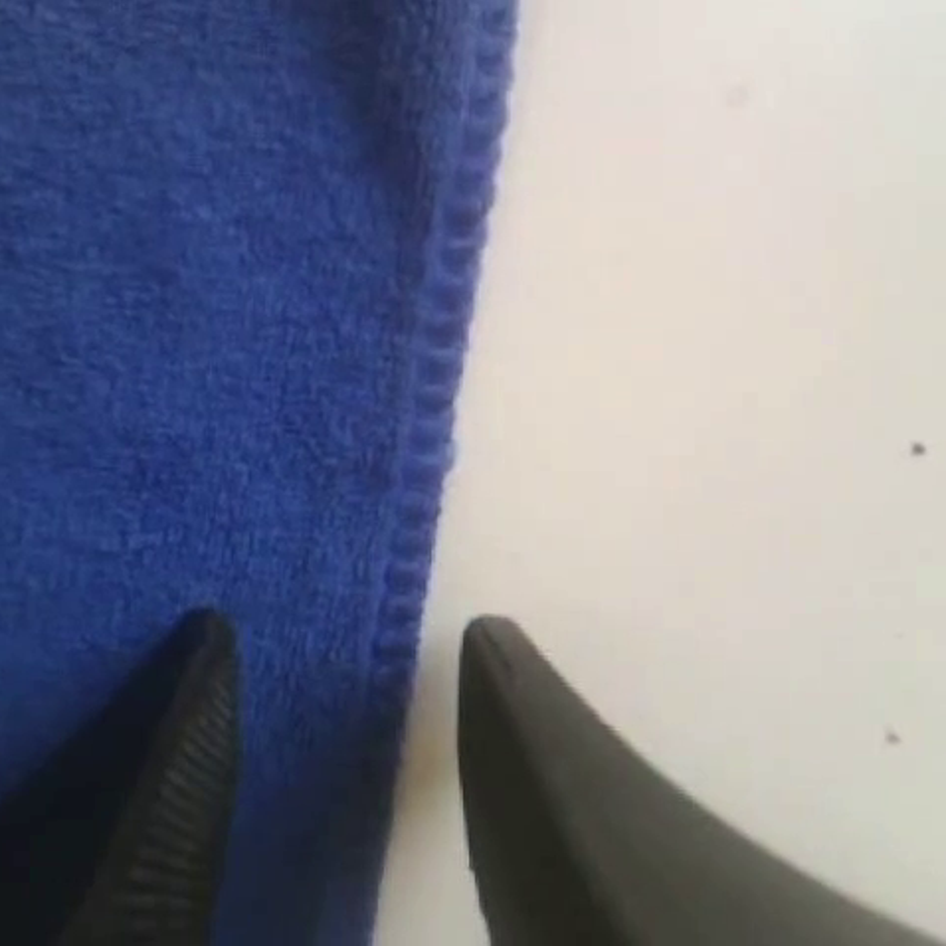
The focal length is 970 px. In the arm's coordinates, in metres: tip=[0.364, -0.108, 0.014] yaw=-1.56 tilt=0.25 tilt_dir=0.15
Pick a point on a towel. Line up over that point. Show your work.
Towel: at (94, 282)
Going straight down, the gripper lands at: (341, 647)
Offset right in the image ≈ -0.034 m
Offset up in the image ≈ 0.049 m
Image right, in the arm's axes = (cos(yaw), sin(yaw)) = (cos(-1.56), sin(-1.56)) = (0.011, -1.000)
Image up, in the arm's axes = (-sin(yaw), cos(yaw)) = (1.000, 0.011)
Move = offset right · image right + offset up · image up = -0.034 · (0.011, -1.000) + 0.049 · (1.000, 0.011) = (0.049, 0.035) m
Goal = tip + move = (0.364, -0.108) + (0.049, 0.035) = (0.413, -0.073) m
Length of the move = √(0.049² + 0.035²) = 0.060 m
Lined up already (within 0.02 m)? 0.060 ≥ 0.02, so no
